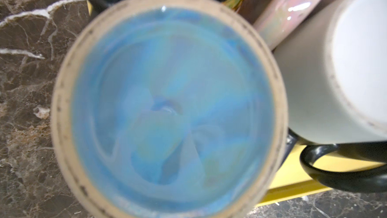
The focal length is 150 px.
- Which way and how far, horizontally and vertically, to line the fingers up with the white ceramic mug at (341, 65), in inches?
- Right by 2.9 inches, then up by 3.2 inches
